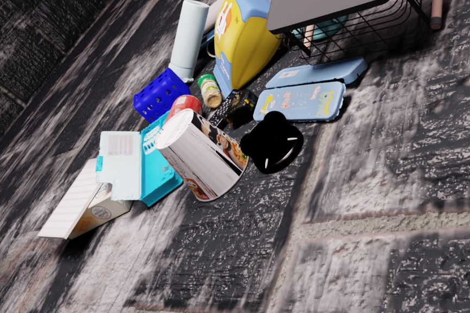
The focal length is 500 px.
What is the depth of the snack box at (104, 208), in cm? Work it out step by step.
Opposite edges: (108, 183), (72, 239)
Physical span ≈ 14.5 cm
Span in the image = √((108 - 72)² + (239 - 183)²) = 67 px
Depth = focal length · physical span / span in the image = 500 · 14.5 / 67 = 108.2 cm
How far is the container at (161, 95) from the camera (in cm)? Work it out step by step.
Opposite edges: (139, 113), (180, 78)
Physical span ≈ 13.2 cm
Span in the image = √((180 - 139)² + (113 - 78)²) = 54 px
Depth = focal length · physical span / span in the image = 500 · 13.2 / 54 = 122.2 cm
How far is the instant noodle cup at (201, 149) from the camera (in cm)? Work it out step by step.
Opposite edges: (172, 115), (231, 188)
Physical span ≈ 15.8 cm
Span in the image = √((231 - 172)² + (188 - 115)²) = 94 px
Depth = focal length · physical span / span in the image = 500 · 15.8 / 94 = 84.0 cm
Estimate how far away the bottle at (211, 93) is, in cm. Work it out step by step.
Opposite edges: (204, 74), (216, 108)
Physical span ≈ 7.9 cm
Span in the image = √((216 - 204)² + (108 - 74)²) = 36 px
Depth = focal length · physical span / span in the image = 500 · 7.9 / 36 = 109.7 cm
